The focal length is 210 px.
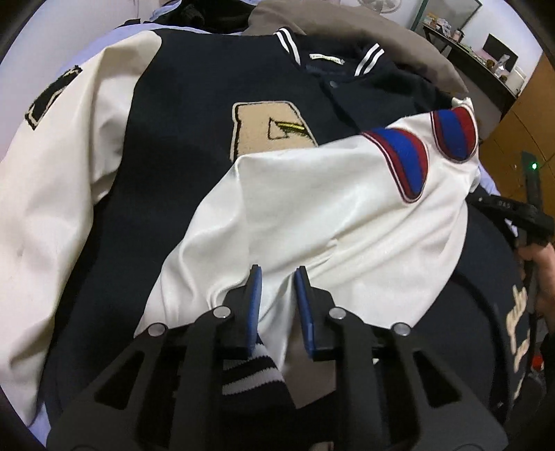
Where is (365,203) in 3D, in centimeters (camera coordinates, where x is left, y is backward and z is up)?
(-5.9, -13.1, 1.4)

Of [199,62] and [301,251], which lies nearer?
[301,251]

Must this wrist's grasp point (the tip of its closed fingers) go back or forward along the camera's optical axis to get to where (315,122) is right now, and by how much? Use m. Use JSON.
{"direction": "forward", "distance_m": 0.079}

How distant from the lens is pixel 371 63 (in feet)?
0.779

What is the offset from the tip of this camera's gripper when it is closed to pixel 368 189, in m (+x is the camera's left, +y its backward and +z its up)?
(-0.062, -0.001, 0.058)

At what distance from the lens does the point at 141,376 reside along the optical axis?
0.043 metres

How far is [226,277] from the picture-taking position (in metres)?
0.105

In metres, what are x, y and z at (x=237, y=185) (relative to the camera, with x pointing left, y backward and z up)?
(0.022, -0.115, 0.022)

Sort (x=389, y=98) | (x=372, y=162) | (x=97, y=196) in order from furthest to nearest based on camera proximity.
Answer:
(x=389, y=98)
(x=372, y=162)
(x=97, y=196)

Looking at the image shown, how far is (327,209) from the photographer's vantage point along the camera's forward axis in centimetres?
12.6

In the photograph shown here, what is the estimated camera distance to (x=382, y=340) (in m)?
0.064

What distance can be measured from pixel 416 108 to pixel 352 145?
0.235 metres

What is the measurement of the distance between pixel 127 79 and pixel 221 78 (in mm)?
109

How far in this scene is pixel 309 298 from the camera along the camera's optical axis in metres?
0.089

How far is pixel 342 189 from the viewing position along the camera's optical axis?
5.05 inches

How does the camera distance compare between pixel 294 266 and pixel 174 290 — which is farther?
pixel 294 266

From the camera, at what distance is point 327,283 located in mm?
119

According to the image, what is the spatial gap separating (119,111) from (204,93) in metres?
0.092

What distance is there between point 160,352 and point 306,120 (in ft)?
0.752

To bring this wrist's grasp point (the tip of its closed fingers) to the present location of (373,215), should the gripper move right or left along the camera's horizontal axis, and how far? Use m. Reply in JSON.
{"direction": "right", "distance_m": 0.067}

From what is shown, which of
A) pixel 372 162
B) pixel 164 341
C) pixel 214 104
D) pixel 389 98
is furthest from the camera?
pixel 389 98

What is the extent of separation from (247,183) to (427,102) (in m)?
0.344

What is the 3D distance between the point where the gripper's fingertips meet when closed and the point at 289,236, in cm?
3.1

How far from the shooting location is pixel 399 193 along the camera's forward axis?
0.460 ft

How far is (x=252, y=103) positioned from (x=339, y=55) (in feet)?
0.670

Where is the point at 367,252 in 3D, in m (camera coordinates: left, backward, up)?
(-0.060, -0.131, -0.018)
